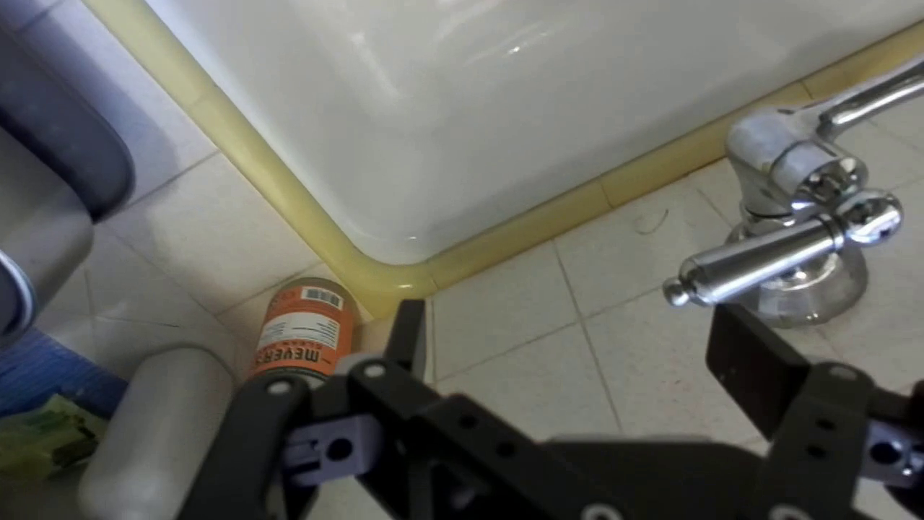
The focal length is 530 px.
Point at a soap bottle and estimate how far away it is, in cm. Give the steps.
Pixel: (307, 328)
Edges: (264, 320), (354, 344)
Apparent size = sqrt((354 - 264)**2 + (344 - 320)**2) = 93 px
True size ~ 6.6 cm
Distance = focal length * true size / apparent size = 530 * 6.6 / 93 = 37.6 cm
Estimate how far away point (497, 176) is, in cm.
43.1
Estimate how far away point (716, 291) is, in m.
0.186
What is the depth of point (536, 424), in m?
0.304
